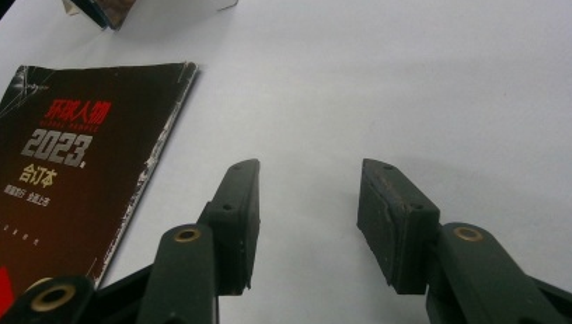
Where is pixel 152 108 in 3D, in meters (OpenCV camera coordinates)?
(-0.084, -0.033, 0.190)

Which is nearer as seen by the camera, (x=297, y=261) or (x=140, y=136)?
(x=297, y=261)

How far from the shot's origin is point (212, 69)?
7.48 inches

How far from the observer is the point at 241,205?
0.076m

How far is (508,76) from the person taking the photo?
120mm

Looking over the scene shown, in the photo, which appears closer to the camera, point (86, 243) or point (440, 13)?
point (440, 13)

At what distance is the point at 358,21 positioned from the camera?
16.1cm

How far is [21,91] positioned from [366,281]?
1.064ft

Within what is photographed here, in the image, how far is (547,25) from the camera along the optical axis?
0.401 ft

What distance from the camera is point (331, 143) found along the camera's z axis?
0.137 m

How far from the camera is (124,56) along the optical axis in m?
0.239

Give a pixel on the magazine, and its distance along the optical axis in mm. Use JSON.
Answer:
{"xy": [70, 156], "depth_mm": 203}

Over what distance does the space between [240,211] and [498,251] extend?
0.056 m

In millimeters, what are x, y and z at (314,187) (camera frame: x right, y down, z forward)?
(12, 11, 131)

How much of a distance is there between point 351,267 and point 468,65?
96 mm

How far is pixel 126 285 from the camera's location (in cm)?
6.1

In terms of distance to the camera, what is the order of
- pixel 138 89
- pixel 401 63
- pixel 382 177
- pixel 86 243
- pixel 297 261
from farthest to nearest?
pixel 138 89 → pixel 86 243 → pixel 401 63 → pixel 297 261 → pixel 382 177

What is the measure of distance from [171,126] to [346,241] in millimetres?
121
